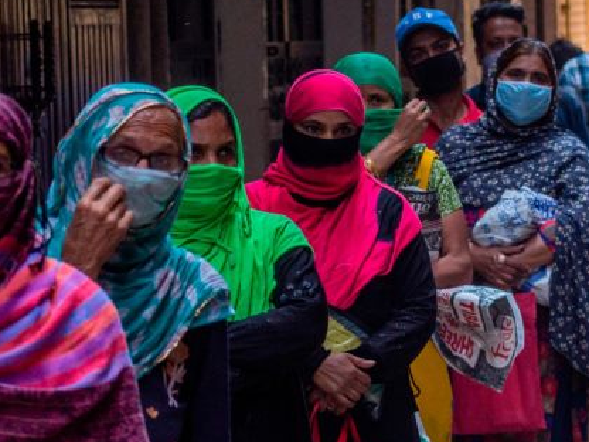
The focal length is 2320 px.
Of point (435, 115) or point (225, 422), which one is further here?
point (435, 115)

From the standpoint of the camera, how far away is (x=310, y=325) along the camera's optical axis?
15.5 feet

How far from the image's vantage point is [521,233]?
711cm

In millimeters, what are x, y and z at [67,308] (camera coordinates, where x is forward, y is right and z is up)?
(3447, -337, -129)

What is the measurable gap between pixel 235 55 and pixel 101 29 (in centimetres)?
236

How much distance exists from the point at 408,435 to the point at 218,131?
3.56 ft

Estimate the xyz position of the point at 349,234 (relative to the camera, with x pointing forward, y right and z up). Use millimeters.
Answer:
(5569, 131, -32)

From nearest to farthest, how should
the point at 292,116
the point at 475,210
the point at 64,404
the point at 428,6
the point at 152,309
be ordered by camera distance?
the point at 64,404
the point at 152,309
the point at 292,116
the point at 475,210
the point at 428,6

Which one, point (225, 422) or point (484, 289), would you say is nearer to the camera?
point (225, 422)

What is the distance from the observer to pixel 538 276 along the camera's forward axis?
7.49m

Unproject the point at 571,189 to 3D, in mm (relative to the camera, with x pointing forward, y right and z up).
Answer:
(7441, 890, 103)

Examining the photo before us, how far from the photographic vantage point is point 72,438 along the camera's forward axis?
340 cm

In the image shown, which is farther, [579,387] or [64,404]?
[579,387]

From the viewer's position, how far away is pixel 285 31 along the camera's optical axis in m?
11.7

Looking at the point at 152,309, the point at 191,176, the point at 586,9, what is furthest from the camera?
the point at 586,9

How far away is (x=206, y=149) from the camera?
4.88 meters

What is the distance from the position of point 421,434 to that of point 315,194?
26.7 inches

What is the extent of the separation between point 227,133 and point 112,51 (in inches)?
138

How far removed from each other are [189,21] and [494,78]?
2.93 m

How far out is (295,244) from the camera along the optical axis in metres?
4.85

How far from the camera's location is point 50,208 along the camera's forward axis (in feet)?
13.8

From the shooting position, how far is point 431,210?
6.56m

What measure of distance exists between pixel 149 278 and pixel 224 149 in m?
0.93
